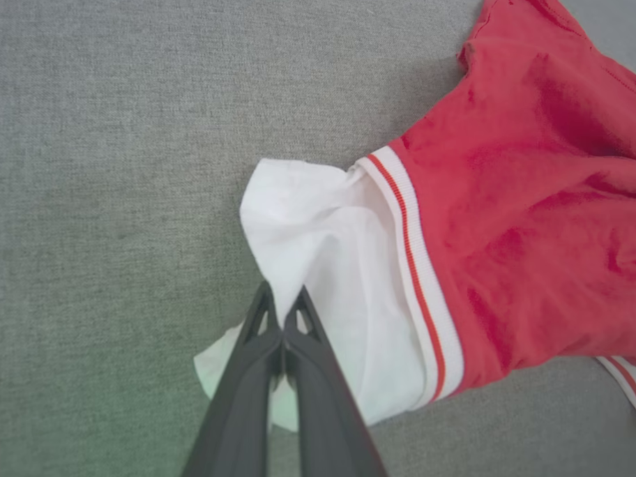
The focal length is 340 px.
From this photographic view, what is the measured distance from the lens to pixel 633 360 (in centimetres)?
21.4

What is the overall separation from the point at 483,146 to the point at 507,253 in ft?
0.20

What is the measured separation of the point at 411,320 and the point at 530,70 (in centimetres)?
17.5

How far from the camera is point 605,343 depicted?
19.0 cm

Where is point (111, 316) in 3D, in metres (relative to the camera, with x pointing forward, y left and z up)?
(0.127, 0.080, -0.031)

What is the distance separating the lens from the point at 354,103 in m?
0.19

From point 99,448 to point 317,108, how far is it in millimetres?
179

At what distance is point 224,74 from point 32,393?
16.4 cm

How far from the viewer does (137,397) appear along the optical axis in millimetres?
125

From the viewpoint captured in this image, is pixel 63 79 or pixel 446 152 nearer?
pixel 63 79

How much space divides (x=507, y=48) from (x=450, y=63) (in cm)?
3.5

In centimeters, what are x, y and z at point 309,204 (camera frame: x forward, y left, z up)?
(14.8, 0.4, 1.5)

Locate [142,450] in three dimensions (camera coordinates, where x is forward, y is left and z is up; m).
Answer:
(0.123, 0.066, -0.080)

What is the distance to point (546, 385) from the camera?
19.7cm

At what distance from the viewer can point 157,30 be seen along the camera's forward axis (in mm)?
169

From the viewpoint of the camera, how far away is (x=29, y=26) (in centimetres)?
14.0

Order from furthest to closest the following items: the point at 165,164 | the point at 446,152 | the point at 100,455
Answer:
the point at 446,152, the point at 165,164, the point at 100,455

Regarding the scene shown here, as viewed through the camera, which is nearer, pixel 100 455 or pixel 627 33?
pixel 100 455

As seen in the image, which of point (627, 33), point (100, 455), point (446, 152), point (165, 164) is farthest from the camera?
point (627, 33)

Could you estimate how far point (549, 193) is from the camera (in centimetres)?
20.0

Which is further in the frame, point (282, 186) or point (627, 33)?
point (627, 33)

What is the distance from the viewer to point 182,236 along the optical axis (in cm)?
14.3

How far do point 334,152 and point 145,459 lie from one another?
157 mm
